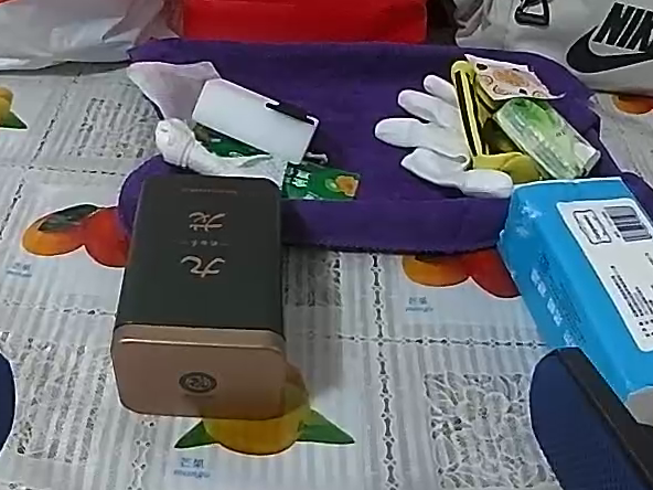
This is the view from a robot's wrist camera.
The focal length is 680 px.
In terms of depth, which comes first from the camera: the white sponge block or the blue tissue pack? Reply in plain English.
The nearer one is the blue tissue pack.
Of the two, the purple towel and the dark tin, which one is farther back? Reply in plain English.
The farther one is the purple towel.
Verify: width of the dark tin > 4 cm?
yes
What's the depth to the grey Nike pouch? I need it in centimetres. Reply in plain English.
I'd say 56.8 cm.
What distance is the white glove from the camera at? I need it in centimetres. Reply in plain English.
It's about 49.5 cm away.
